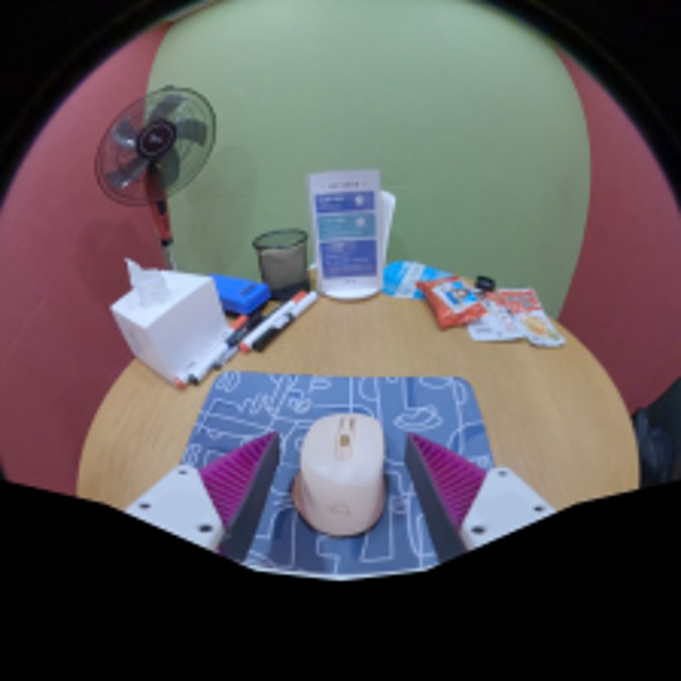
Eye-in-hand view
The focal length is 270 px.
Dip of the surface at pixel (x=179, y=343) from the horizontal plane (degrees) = 87 degrees
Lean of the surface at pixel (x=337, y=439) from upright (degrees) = 72 degrees
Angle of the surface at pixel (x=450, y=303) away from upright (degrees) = 79 degrees
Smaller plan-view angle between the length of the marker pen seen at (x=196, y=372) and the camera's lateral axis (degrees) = 58 degrees
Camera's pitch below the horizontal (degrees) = 41 degrees
